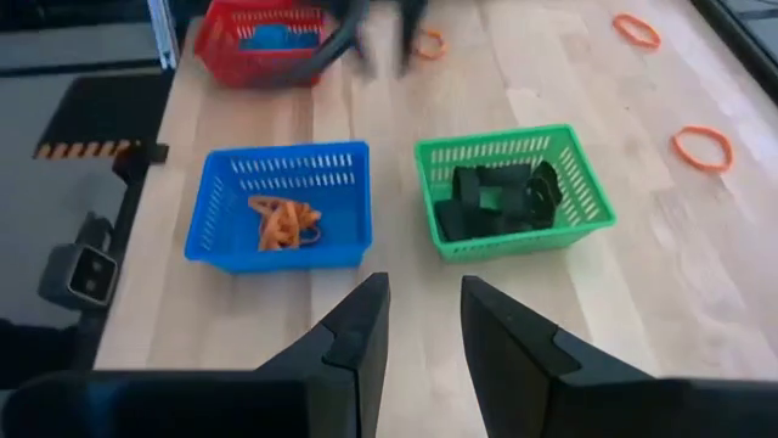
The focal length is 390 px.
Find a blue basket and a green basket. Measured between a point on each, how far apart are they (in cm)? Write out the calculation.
Blue basket: pixel (314, 174), depth ≈ 39.5 cm
Green basket: pixel (495, 150), depth ≈ 38.2 cm
Gap across the image ≈ 18.0 cm
Depth gap = 39.5 - 38.2 = 1.3 cm
Total distance = √(gap across the image² + depth gap²) = √(18.0² + 1.3²) = 18.0 cm
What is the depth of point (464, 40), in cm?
52.9
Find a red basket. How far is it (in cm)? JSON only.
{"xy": [238, 66], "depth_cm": 46.1}
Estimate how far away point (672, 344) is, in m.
0.32
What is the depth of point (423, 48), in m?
0.52
